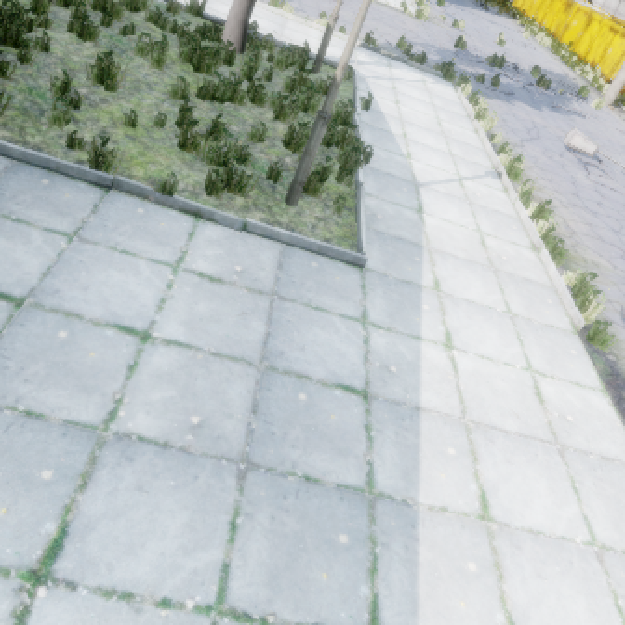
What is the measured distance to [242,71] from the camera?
10473 millimetres

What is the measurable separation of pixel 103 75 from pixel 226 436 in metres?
6.11

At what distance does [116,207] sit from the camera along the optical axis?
6465mm

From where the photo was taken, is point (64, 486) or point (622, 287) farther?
point (622, 287)

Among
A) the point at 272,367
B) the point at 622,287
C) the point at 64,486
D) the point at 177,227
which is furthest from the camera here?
the point at 622,287

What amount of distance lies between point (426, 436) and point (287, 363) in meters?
1.39

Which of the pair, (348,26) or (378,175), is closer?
(378,175)

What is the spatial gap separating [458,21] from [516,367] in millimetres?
25056

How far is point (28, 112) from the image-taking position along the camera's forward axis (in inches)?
288

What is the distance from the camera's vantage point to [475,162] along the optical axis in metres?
11.4

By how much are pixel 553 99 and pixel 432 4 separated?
12193 mm

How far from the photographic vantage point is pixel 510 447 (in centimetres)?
571

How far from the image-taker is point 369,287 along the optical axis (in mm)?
6901

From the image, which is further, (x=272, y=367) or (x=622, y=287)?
(x=622, y=287)

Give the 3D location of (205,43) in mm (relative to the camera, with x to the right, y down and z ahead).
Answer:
(-2154, -5444, 11433)

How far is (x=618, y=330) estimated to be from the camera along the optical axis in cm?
812

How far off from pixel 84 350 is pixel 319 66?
937 cm

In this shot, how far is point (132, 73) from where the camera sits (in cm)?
919

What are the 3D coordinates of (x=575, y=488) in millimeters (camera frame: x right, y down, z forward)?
(2409, 1543, 5595)

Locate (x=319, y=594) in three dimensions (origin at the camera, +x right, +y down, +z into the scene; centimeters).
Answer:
(7, 173, 418)

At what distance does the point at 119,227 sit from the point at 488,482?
4.27 meters

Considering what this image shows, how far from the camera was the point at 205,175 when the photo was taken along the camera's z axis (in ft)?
24.8

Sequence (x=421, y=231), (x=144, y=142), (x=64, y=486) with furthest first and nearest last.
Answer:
(x=421, y=231) → (x=144, y=142) → (x=64, y=486)
